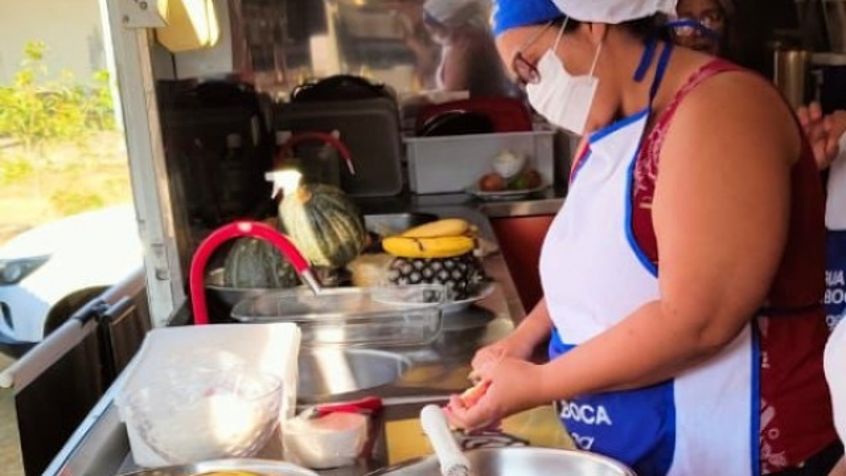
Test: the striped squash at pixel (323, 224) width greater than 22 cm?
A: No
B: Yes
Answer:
A
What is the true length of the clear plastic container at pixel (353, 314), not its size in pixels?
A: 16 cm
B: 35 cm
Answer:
B
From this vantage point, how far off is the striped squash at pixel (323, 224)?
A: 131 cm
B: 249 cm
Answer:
B
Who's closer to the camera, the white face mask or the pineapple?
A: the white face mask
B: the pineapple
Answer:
A
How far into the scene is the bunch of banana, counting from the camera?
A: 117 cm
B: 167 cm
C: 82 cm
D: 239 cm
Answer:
D
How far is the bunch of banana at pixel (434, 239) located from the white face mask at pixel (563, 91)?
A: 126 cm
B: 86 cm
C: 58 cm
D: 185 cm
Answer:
C
